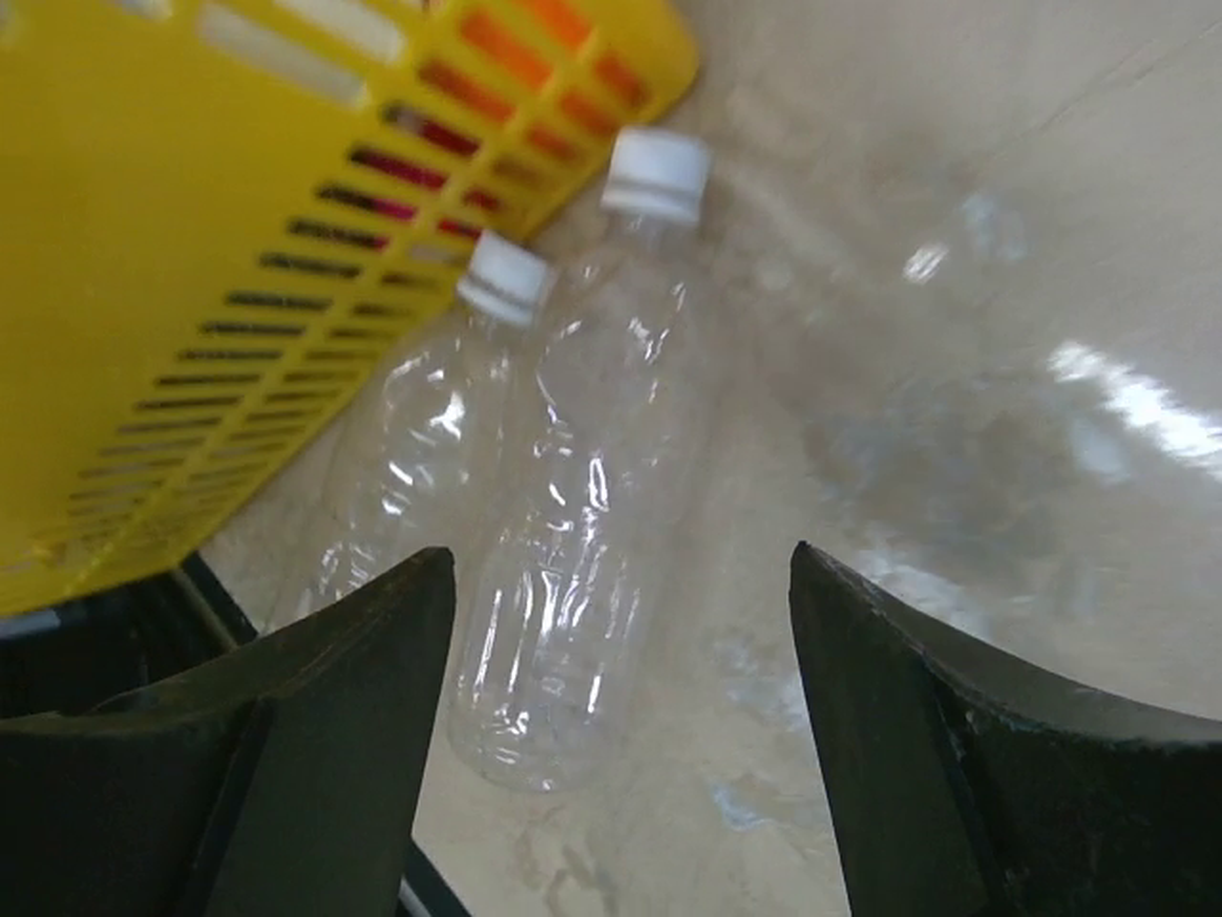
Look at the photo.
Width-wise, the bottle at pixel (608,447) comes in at 67 mm.
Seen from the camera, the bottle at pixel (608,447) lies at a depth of 255 mm.
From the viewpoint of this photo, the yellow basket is 182 mm away.
